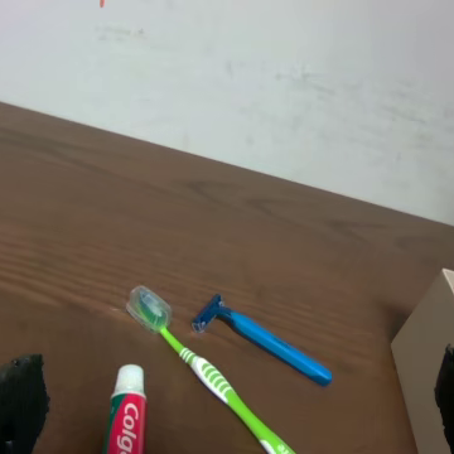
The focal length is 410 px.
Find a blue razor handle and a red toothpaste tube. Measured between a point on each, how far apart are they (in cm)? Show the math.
Blue razor handle: pixel (246, 327), depth ~ 32.7 cm
Red toothpaste tube: pixel (128, 401), depth ~ 23.9 cm
Gap in the image plane ~ 7.5 cm
Depth gap = 32.7 - 23.9 = 8.8 cm
Total distance = sqrt(gap in the image plane**2 + depth gap**2) = sqrt(7.5**2 + 8.8**2) = 11.6 cm
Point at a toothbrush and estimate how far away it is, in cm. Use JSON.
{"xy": [148, 308], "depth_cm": 31.5}
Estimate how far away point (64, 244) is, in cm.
37.3
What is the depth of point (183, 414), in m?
0.265
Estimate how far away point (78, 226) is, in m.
0.400
